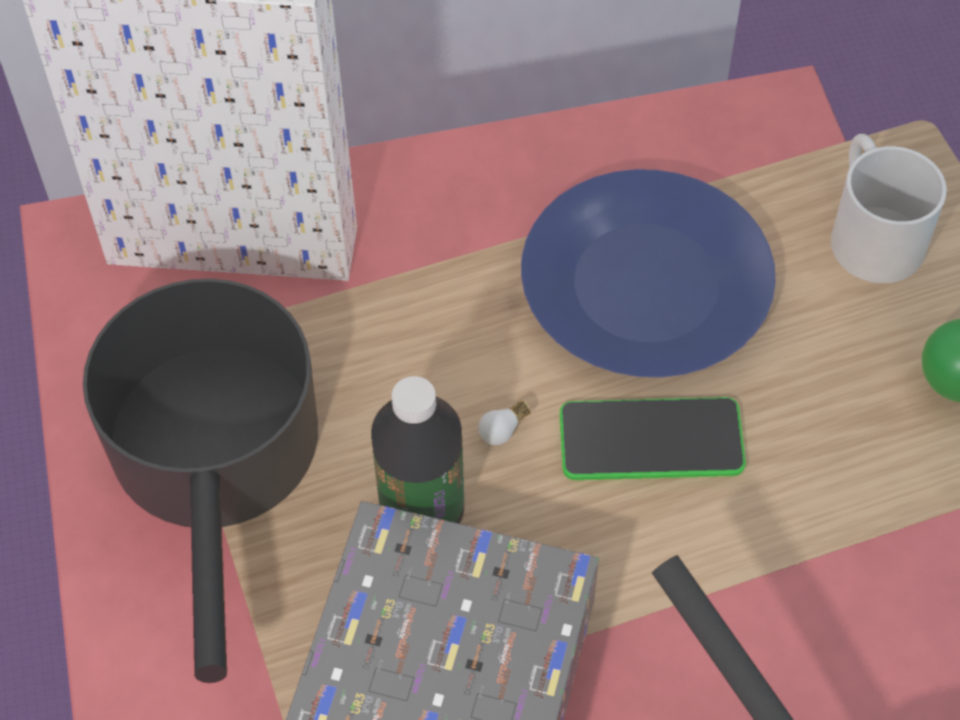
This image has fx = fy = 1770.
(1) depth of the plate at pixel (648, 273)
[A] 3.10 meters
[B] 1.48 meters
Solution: B
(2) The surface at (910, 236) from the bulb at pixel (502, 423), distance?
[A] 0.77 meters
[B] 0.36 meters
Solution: B
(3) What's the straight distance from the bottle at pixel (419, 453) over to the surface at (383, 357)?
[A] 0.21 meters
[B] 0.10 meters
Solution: A
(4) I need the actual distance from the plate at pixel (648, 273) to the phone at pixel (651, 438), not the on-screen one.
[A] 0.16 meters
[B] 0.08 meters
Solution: A
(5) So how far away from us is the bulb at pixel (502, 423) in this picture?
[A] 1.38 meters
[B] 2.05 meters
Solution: A
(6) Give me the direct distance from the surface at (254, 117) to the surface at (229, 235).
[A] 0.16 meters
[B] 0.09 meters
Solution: A
